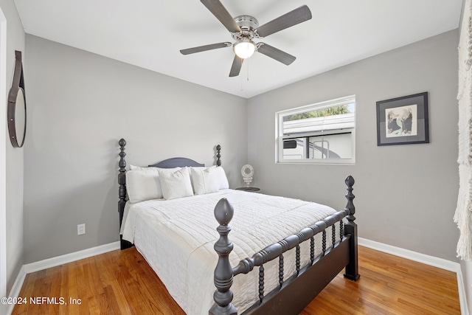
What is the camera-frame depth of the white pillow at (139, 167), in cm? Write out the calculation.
Edges: (128, 166), (149, 169)
True span across the line of sight ≈ 28.0 cm
Span in pixels = √((149 - 128)² + (169 - 166)²) = 21 px
Focal length ≈ 200 px
Depth = focal length · true span / span in pixels = 200 · 28.0 / 21 = 266.7 cm
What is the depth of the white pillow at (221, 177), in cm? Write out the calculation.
Edges: (219, 166), (224, 189)
True span across the line of sight ≈ 39.4 cm
Span in pixels = √((224 - 219)² + (189 - 166)²) = 24 px
Depth = focal length · true span / span in pixels = 200 · 39.4 / 24 = 328.3 cm
